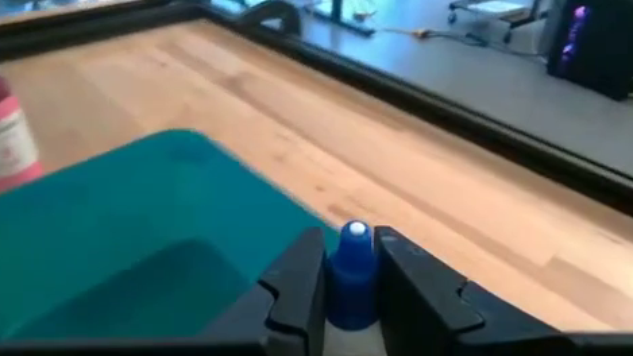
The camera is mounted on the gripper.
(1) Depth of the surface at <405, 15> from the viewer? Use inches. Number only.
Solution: 131.2
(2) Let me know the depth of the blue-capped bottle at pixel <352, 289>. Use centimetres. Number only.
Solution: 8.9
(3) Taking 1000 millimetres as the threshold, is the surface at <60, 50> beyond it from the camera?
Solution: no
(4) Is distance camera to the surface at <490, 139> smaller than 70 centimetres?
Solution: yes
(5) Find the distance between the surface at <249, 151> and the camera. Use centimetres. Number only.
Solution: 33.3
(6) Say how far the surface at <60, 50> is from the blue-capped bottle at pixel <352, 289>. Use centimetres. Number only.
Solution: 53.3
